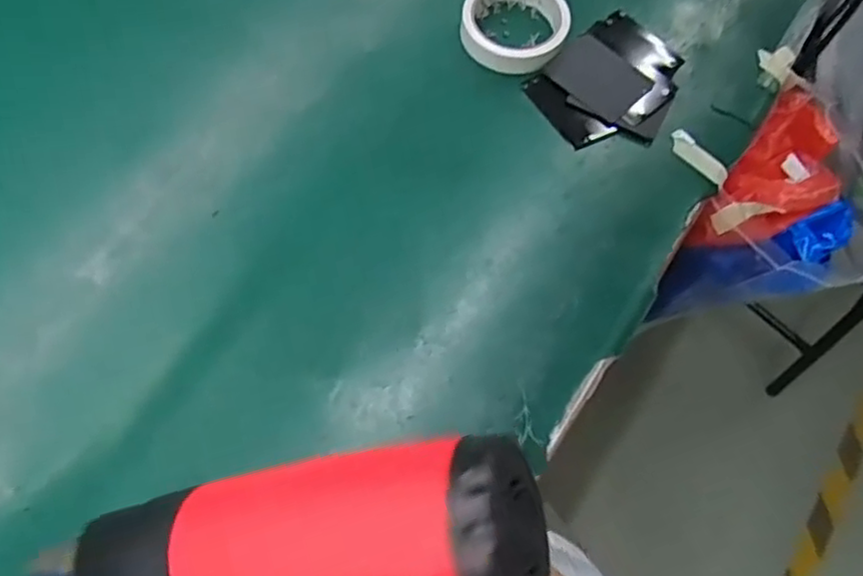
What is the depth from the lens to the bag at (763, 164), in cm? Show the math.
Edge pixels: (800, 87), (692, 246)
True size across the view: about 16.7 cm
Size in the image = sqrt((800 - 692)^2 + (246 - 87)^2) = 192 px
Focal length: about 660 px
Depth = focal length * true size / size in the image = 660 * 16.7 / 192 = 57.4 cm
